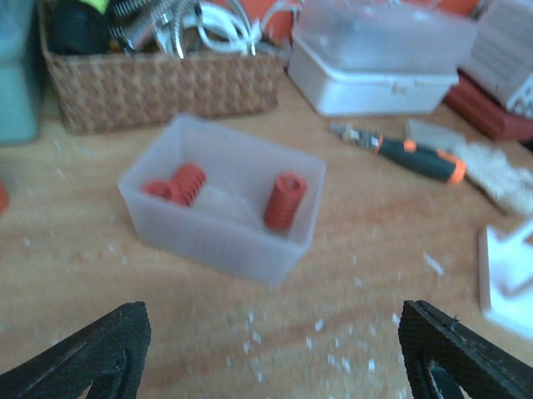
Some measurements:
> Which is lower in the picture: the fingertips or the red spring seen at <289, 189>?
the fingertips
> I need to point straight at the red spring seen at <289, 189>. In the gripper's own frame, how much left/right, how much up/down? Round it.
1 centimetre to the right, 4 centimetres down
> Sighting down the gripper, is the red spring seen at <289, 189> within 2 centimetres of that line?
no
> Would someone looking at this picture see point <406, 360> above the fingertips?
no
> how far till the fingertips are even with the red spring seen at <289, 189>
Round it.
20 centimetres
